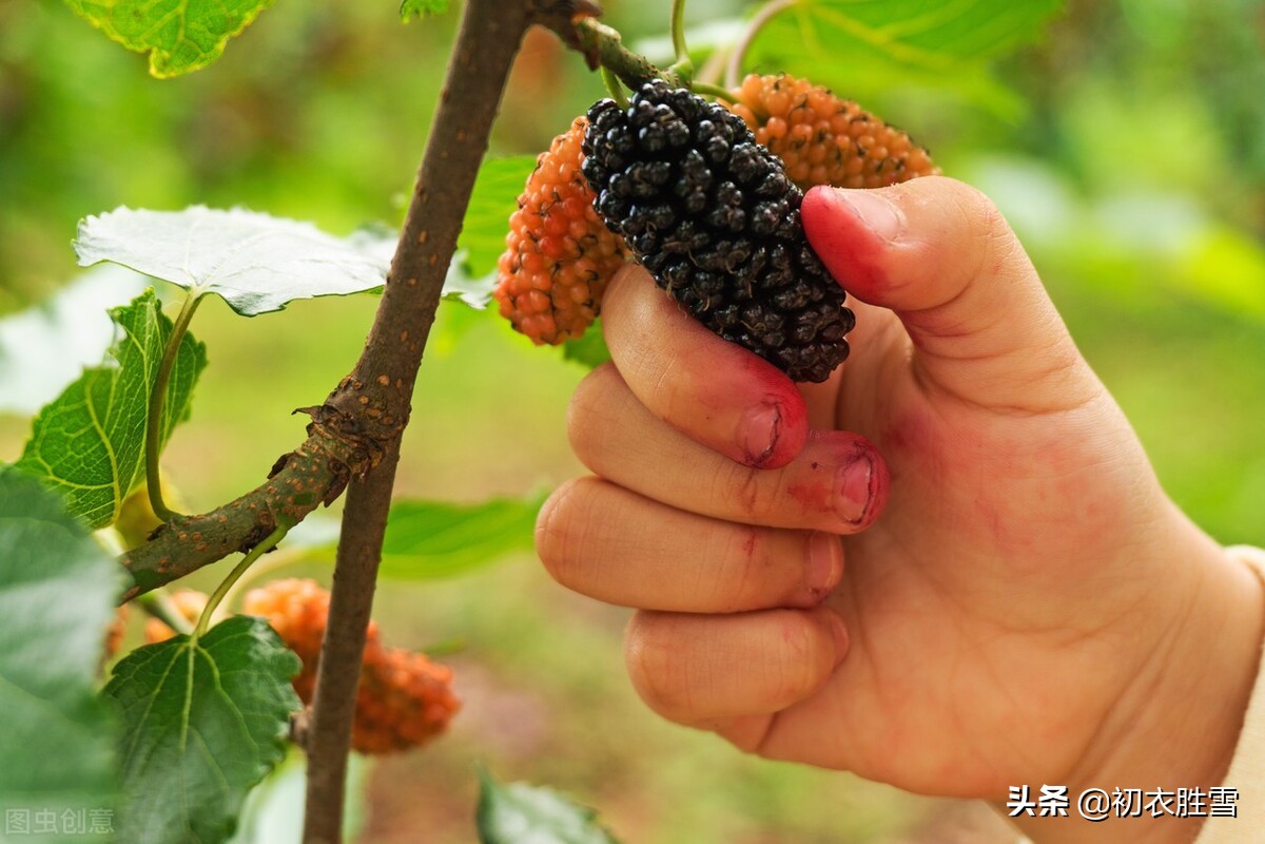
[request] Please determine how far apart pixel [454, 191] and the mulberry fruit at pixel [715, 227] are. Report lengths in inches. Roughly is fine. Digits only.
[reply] 1
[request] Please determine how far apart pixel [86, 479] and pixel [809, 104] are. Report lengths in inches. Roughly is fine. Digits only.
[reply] 3
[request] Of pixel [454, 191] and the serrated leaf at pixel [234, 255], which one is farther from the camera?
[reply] serrated leaf at pixel [234, 255]
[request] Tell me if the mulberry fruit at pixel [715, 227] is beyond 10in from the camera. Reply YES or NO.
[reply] NO
